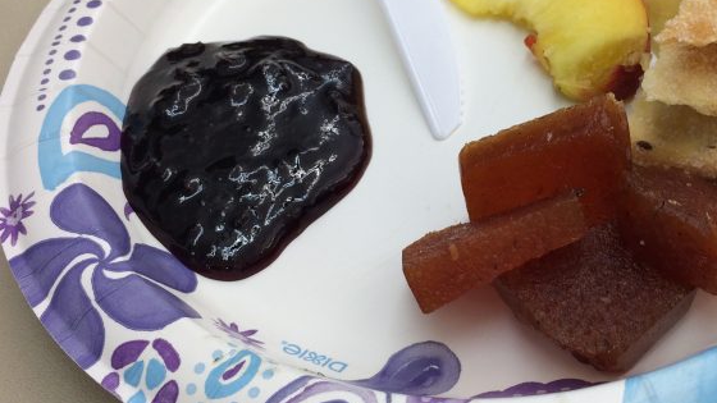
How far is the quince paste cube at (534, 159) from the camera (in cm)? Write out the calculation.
Opposite edges: (459, 159), (631, 159)
Physical size ~ 4.1 cm
Size in pixels = 631 - 459 = 172 px
Focal length ~ 1140 px
Depth = focal length * physical size / size in pixels = 1140 * 4.1 / 172 = 27.2 cm
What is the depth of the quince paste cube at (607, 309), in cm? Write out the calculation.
Opposite edges: (517, 269), (632, 368)
Physical size ~ 3.6 cm
Size in pixels = sqrt((632 - 517)**2 + (368 - 269)**2) = 152 px
Depth = focal length * physical size / size in pixels = 1140 * 3.6 / 152 = 27.0 cm
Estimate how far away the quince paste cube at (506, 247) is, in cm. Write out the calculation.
Opposite edges: (407, 284), (582, 203)
Physical size ~ 4.5 cm
Size in pixels = sqrt((582 - 407)**2 + (284 - 203)**2) = 193 px
Depth = focal length * physical size / size in pixels = 1140 * 4.5 / 193 = 26.6 cm
